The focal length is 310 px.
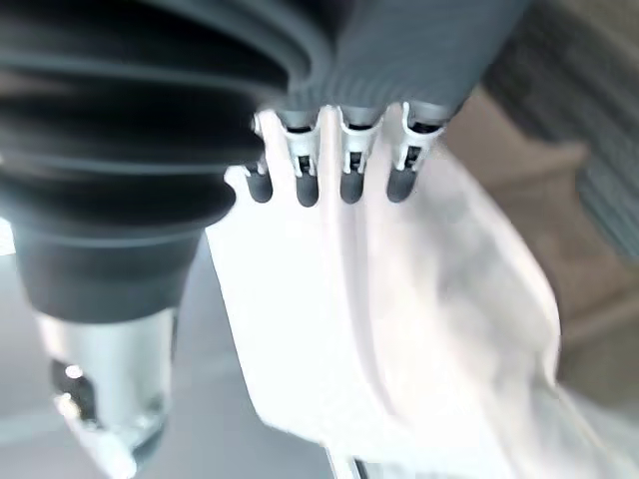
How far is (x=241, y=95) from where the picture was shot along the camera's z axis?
0.209ft

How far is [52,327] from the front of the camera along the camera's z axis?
0.081 meters

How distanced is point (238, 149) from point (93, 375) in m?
0.074

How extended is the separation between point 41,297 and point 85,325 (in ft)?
0.038

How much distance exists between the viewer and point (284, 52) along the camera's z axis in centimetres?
6.1

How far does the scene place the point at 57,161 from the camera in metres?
0.054

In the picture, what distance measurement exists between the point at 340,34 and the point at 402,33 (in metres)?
0.014

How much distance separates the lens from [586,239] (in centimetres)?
40.6

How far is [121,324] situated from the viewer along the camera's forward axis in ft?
0.268

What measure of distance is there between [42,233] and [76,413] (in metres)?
0.062

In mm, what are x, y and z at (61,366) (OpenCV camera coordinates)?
(-67, 31, 86)

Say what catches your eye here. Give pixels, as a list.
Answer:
- white duvet (400, 328)

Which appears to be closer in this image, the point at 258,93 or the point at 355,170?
the point at 258,93

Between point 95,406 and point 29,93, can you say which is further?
point 95,406

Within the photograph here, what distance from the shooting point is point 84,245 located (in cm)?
6.6

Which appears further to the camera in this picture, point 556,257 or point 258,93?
point 556,257

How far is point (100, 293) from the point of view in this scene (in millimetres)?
75

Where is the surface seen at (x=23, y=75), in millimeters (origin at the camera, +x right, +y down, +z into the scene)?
(-44, -28, 48)
